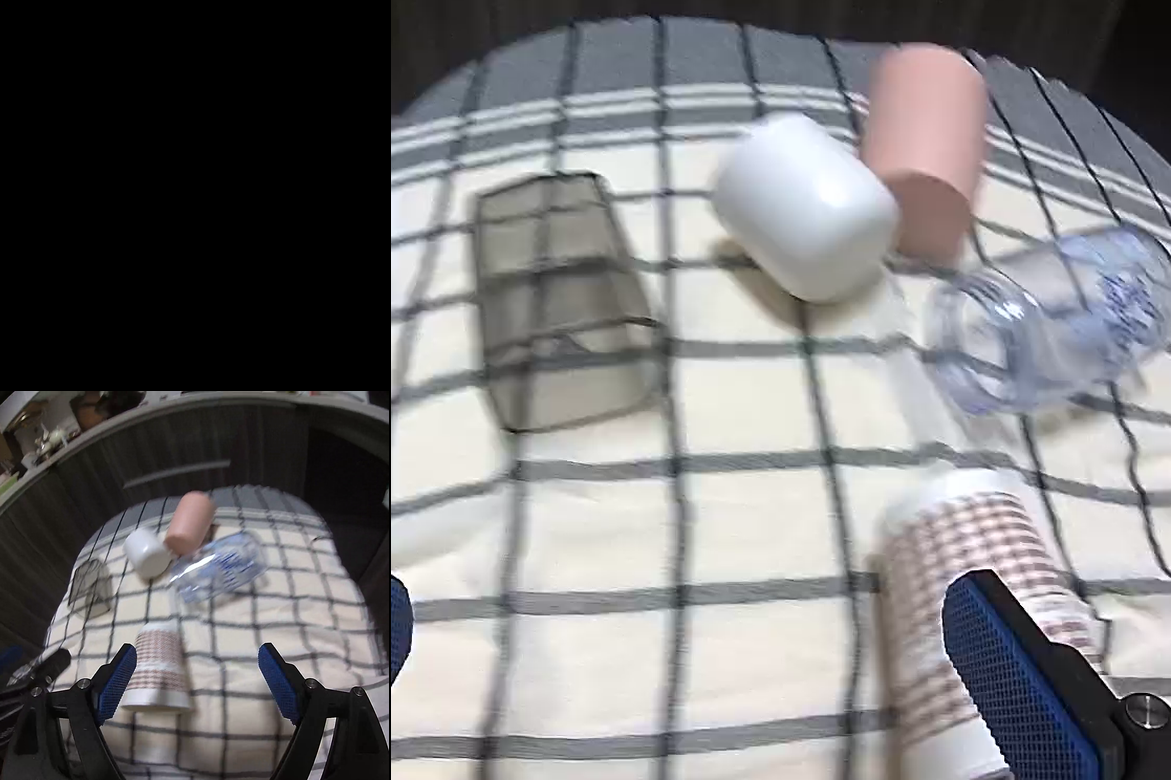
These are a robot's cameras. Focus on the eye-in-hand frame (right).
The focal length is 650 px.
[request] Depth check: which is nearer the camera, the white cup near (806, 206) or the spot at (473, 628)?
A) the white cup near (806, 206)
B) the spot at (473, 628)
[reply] B) the spot at (473, 628)
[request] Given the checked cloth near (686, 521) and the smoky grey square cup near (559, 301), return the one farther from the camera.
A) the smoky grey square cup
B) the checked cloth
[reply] A) the smoky grey square cup
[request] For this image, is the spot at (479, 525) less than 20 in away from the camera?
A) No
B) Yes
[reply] B) Yes
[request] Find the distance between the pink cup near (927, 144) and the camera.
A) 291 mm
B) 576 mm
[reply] A) 291 mm
